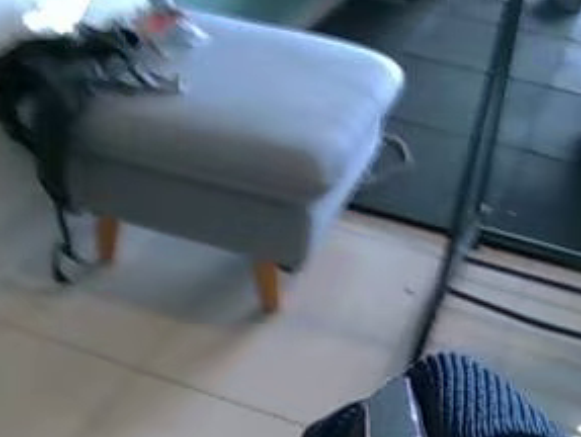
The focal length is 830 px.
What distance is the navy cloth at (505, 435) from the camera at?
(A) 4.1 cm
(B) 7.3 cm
B
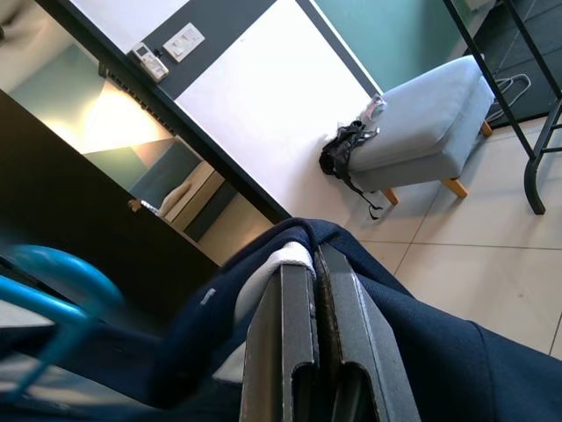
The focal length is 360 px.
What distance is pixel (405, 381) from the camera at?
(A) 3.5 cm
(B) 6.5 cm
B
